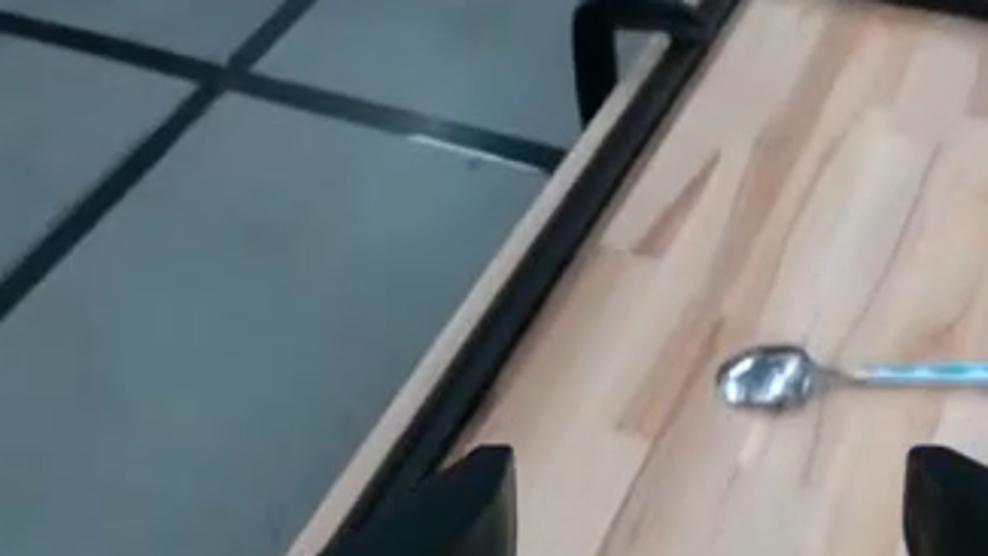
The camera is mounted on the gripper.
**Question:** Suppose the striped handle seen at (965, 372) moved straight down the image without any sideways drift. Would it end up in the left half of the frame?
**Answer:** no

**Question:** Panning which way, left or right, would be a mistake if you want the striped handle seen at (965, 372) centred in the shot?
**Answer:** left

